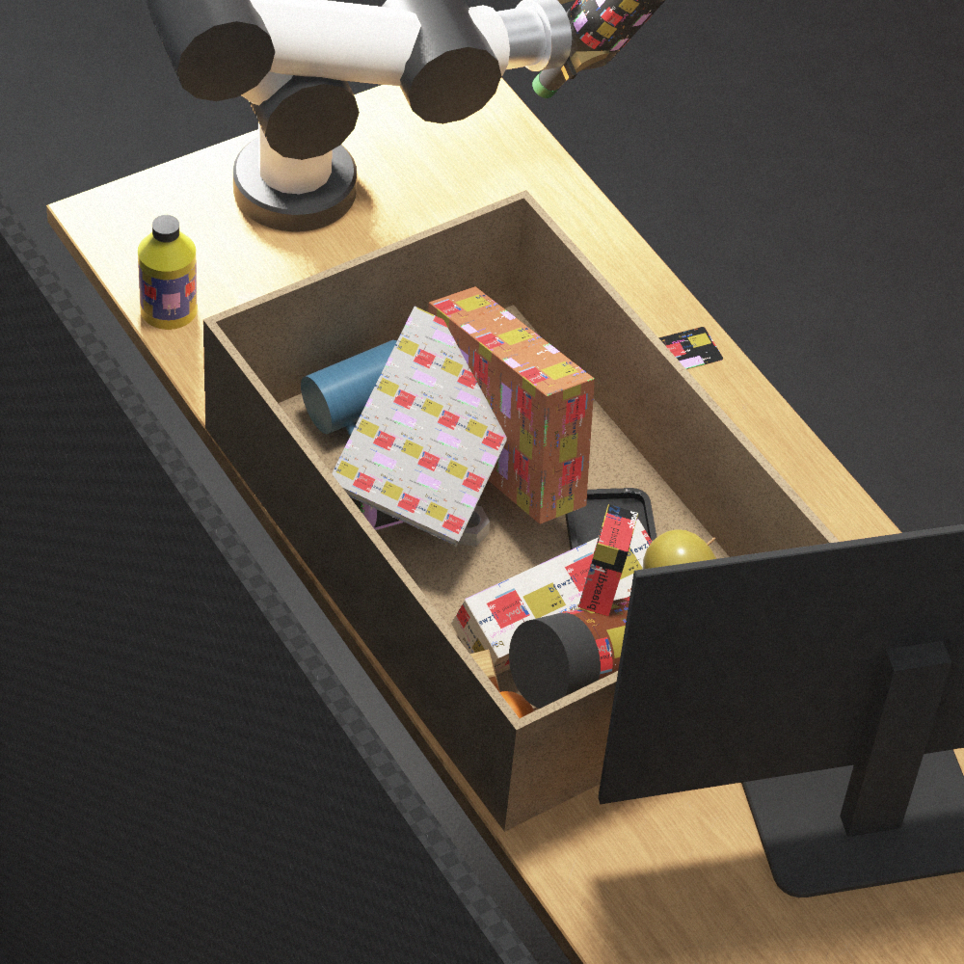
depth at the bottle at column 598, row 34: 3.27 metres
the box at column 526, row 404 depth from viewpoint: 2.89 metres
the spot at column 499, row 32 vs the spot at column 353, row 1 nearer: the spot at column 499, row 32
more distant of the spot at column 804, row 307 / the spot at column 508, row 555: the spot at column 804, row 307
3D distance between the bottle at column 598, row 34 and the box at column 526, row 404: 0.58 metres
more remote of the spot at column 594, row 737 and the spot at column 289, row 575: the spot at column 289, row 575
